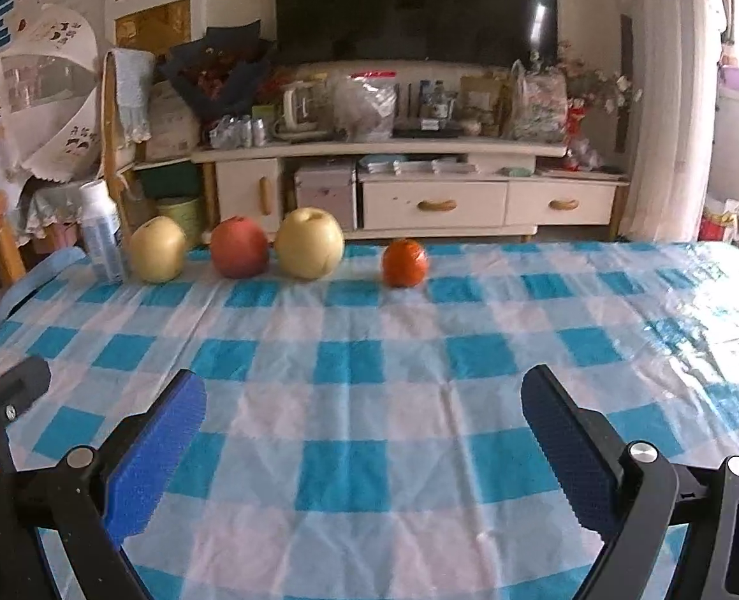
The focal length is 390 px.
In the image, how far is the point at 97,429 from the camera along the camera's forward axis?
0.24 m

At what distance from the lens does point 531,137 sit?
4.425 ft

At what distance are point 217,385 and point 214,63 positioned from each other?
4.665ft

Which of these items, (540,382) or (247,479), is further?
(247,479)

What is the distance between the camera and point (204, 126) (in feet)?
4.43

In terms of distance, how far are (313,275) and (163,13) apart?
1661 millimetres

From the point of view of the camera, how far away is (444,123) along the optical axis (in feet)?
4.59

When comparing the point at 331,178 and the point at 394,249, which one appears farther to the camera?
the point at 331,178

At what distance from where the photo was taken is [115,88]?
1.02 meters

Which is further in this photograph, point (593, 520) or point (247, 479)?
point (247, 479)

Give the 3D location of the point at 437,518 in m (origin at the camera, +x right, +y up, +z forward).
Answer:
(0.039, -0.129, 0.203)

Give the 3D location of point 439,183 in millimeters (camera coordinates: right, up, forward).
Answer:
(257, 423, 1386)

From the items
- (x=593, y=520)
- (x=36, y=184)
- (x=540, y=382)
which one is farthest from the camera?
(x=36, y=184)

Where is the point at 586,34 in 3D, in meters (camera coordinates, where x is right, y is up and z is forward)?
(1.024, 1.201, 1.301)

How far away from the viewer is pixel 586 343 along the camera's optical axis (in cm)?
33.1

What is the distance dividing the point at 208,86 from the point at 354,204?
71.8 cm

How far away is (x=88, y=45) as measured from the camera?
0.89 metres

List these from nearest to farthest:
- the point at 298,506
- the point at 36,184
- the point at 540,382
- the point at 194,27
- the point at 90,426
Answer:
1. the point at 540,382
2. the point at 298,506
3. the point at 90,426
4. the point at 36,184
5. the point at 194,27

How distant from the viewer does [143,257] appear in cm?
41.9

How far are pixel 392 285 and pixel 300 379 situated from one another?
0.551 feet

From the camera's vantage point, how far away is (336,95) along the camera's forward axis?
122.3cm

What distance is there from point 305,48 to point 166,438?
5.353 ft

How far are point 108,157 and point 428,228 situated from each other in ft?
4.09
